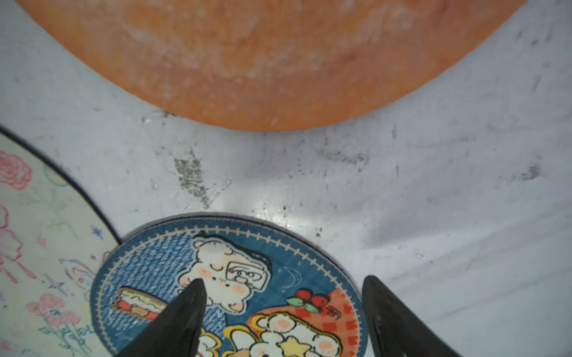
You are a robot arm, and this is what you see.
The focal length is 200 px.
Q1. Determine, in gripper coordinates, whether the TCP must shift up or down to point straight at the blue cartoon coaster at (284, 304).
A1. down

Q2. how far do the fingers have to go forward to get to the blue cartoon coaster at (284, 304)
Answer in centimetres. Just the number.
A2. 1.7

